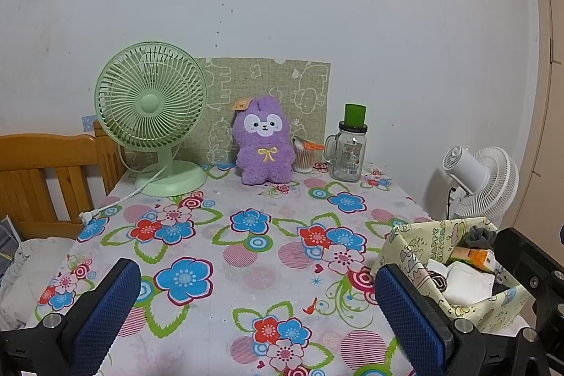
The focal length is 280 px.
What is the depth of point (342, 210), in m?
0.554
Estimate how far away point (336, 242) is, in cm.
45.7
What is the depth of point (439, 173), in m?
0.879
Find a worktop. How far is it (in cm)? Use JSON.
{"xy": [234, 300], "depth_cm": 34.2}
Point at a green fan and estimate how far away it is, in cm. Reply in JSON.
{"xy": [152, 112], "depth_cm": 47.4}
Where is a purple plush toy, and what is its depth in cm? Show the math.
Position in the image: (264, 146)
Edges: (237, 144), (291, 137)
Size in the image = sqrt((291 - 237)^2 + (144 - 137)^2) = 54 px
True size ≈ 12.8 cm
Distance = focal length * true size / size in the image = 280 * 12.8 / 54 = 66.4 cm
